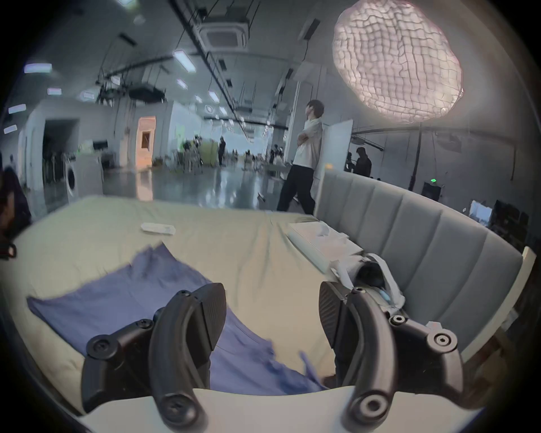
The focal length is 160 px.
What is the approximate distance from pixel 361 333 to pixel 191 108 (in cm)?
818.3

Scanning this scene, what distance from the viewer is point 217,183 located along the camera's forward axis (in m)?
4.19

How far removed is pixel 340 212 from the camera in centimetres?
81.4

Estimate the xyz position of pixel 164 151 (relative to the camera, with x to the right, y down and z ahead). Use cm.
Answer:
(-453.4, -278.6, 558.6)

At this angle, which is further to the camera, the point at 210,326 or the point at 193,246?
the point at 193,246

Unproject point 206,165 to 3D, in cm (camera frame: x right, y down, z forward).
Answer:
(-276.4, -218.9, 637.4)

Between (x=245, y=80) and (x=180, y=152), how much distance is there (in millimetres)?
4273

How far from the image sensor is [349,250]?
1.971 feet

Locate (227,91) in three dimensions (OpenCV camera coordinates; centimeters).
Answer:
(-195.4, -566.7, 567.1)

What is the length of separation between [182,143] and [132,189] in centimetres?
398.9

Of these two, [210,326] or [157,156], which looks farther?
[157,156]

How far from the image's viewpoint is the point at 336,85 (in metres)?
4.82

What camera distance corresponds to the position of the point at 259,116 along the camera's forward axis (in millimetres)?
6476

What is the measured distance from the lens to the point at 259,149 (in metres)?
6.92

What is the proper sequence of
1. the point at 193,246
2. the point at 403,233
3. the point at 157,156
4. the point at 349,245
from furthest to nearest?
the point at 157,156 > the point at 349,245 > the point at 193,246 > the point at 403,233

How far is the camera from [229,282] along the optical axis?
44.2cm

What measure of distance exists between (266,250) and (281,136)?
7.06m

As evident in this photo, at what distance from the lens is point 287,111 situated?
6.26m

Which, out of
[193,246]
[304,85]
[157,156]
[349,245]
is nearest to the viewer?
[193,246]

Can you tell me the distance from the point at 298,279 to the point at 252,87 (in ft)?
26.32

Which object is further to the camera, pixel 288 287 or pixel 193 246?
pixel 193 246

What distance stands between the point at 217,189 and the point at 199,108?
5022mm

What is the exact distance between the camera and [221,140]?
6.39m
